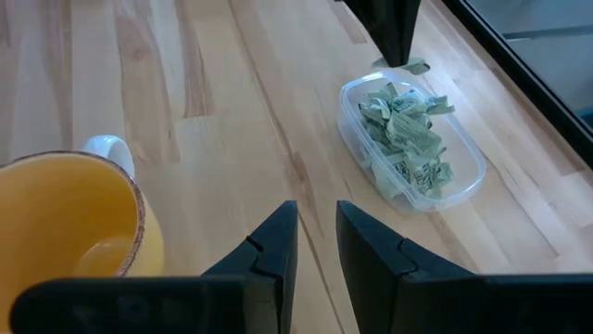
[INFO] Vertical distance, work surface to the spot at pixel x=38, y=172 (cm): 9.7
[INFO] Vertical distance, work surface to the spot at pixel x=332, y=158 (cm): 0.0
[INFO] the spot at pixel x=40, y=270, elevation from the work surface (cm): 4.2
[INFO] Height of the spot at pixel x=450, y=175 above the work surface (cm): 1.8
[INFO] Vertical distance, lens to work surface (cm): 24.9
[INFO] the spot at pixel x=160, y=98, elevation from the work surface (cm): 0.0
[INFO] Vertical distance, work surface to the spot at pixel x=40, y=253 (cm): 4.9
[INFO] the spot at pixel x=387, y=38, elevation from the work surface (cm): 10.7
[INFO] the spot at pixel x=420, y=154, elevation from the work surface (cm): 4.9
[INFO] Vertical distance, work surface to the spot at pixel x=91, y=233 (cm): 2.9
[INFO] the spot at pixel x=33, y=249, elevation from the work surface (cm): 5.6
